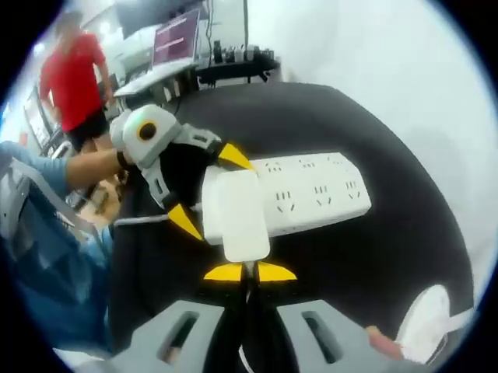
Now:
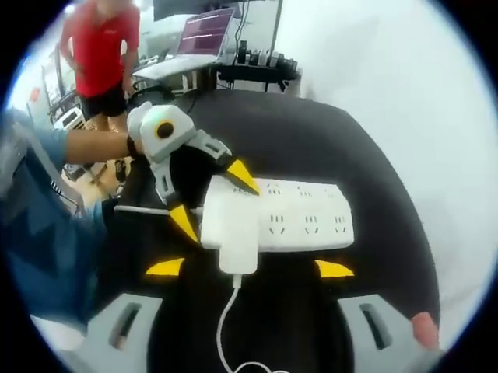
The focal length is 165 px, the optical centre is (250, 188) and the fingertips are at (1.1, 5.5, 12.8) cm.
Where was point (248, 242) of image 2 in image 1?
[256, 226]
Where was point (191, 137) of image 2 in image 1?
[176, 133]
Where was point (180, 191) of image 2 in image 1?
[175, 191]
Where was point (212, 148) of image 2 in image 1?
[200, 138]
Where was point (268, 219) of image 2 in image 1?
[274, 198]
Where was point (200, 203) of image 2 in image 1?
[198, 198]
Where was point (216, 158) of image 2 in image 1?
[206, 148]
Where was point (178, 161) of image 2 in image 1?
[169, 161]
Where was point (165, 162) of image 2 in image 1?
[155, 165]
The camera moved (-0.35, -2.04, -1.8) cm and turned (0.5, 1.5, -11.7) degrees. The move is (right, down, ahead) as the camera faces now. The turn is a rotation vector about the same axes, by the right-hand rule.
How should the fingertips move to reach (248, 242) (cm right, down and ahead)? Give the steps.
In image 1: (256, 226)
Lens distortion: too large to triangulate
Estimated depth ≈ 12.9 cm
Right of the camera ≈ -0.1 cm
Down from the camera ≈ 4.4 cm
Offset = (right, down, depth) - fingertips = (-0.1, 4.4, 12.9) - (1.1, 5.5, 12.8) = (-1.2, -1.1, 0.1) cm
Would the fingertips close on that exact spot? maybe
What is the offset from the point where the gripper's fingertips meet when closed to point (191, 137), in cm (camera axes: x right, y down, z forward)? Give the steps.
In image 1: (176, 133)
Lens distortion: too large to triangulate
Estimated depth ≈ 21.6 cm
Right of the camera ≈ -8.4 cm
Down from the camera ≈ -7.2 cm
Offset = (right, down, depth) - fingertips = (-8.4, -7.2, 21.6) - (1.1, 5.5, 12.8) = (-9.5, -12.7, 8.8) cm
Would the fingertips close on that exact spot? no
